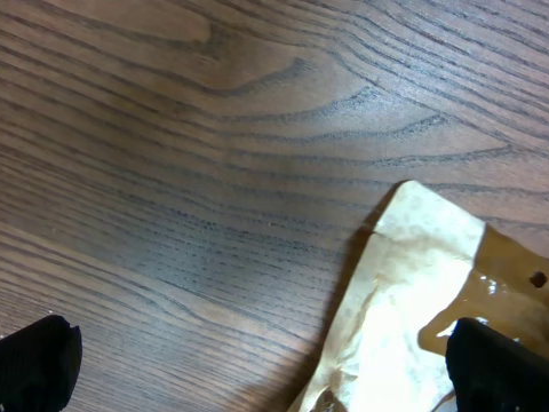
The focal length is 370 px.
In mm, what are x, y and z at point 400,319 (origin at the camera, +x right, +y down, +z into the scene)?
(63, 57, 190)

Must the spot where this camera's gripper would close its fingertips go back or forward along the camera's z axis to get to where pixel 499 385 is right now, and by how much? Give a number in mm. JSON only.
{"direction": "back", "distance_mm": 18}

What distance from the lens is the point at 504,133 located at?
160 mm

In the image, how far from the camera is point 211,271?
0.18 m

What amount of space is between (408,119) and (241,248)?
0.09 metres

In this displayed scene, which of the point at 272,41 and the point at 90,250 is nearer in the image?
the point at 272,41

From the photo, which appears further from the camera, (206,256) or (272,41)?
(206,256)

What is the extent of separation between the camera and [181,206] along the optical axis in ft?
0.57

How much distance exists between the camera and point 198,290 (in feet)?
0.62

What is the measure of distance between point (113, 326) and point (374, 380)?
0.474ft

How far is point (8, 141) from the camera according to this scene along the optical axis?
164 millimetres

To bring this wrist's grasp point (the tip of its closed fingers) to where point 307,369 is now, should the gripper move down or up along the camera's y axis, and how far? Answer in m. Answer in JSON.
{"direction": "down", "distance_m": 0.055}

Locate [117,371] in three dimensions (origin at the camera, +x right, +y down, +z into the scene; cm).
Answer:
(-9.0, 9.5, 20.6)

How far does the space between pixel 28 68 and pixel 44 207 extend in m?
0.06

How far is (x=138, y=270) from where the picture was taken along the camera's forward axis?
0.18 meters

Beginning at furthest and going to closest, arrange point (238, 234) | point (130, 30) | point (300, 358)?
1. point (300, 358)
2. point (238, 234)
3. point (130, 30)

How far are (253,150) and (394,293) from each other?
0.10 metres

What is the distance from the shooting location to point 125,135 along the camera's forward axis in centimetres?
16.2

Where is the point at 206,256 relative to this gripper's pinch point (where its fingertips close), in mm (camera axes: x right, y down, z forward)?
(-27, -9, 87)

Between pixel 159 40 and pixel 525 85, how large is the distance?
0.487 feet

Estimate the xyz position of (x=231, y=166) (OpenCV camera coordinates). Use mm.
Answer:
(-20, -18, 166)

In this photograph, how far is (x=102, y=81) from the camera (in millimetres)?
155

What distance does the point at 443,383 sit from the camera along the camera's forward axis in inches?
7.97

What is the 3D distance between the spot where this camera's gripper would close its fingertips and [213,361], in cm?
12.2

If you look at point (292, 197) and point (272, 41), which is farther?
point (292, 197)

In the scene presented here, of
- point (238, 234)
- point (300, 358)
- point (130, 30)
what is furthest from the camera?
point (300, 358)

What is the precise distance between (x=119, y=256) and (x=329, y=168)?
4.40 inches
